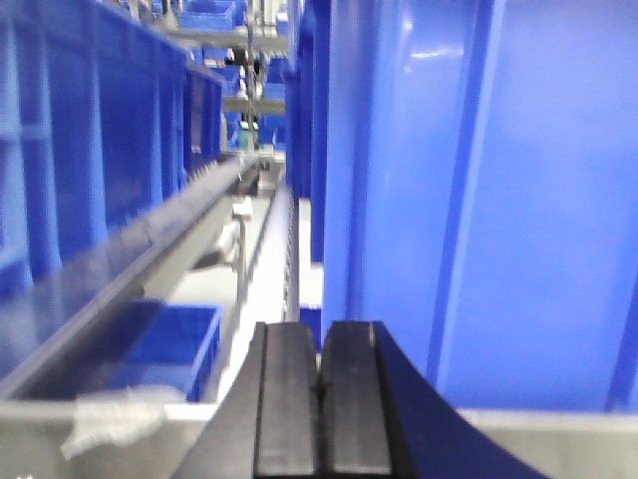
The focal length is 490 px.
depth at the surface at x=608, y=405:
19.6 centimeters.
the surface at x=88, y=158 observed depth:
30.6 centimeters.
nearer item, the surface at x=92, y=412 vs the surface at x=160, y=235:
The surface at x=92, y=412.
